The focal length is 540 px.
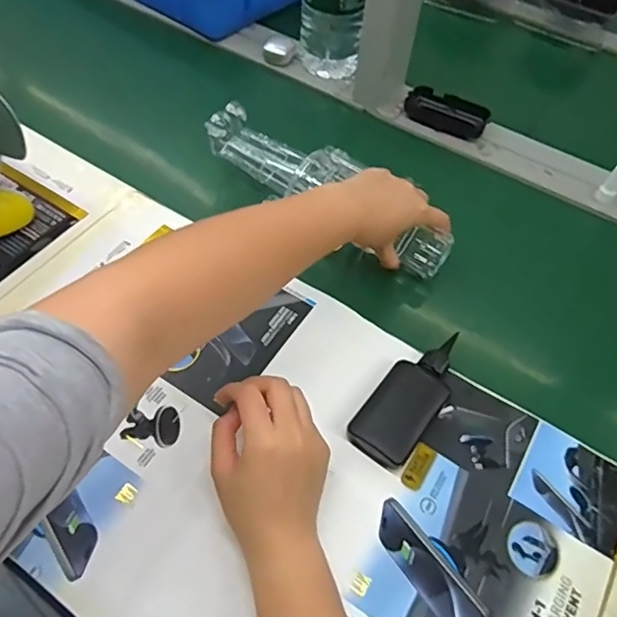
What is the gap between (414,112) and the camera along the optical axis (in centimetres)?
73.3

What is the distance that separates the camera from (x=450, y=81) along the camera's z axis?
3.325 ft

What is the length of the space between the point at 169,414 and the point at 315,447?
5.96 inches

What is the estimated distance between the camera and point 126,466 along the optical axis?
44.4 cm

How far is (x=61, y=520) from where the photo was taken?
41.7cm

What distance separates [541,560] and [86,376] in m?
0.367

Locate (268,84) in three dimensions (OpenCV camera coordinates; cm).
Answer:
(-6.3, -35.5, 85.9)

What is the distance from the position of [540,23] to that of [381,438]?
2.624 ft

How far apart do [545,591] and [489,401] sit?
0.155 meters

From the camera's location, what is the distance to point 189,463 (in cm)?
44.6

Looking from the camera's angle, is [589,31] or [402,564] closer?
[402,564]

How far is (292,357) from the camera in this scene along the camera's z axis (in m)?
0.506

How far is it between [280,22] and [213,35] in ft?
0.440

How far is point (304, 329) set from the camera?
1.716 feet

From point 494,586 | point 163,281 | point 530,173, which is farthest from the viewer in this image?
point 530,173

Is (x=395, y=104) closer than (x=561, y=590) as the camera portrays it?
No

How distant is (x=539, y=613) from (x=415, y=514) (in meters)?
0.111

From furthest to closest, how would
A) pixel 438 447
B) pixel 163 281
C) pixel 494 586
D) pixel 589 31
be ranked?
pixel 589 31 > pixel 438 447 > pixel 494 586 > pixel 163 281

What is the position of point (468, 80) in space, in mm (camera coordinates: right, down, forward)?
(297, -422, 1002)

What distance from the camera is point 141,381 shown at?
1.108 feet

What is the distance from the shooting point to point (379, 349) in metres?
0.511

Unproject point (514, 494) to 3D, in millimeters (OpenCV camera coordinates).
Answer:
(171, 154, 449)

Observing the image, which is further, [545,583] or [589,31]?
[589,31]
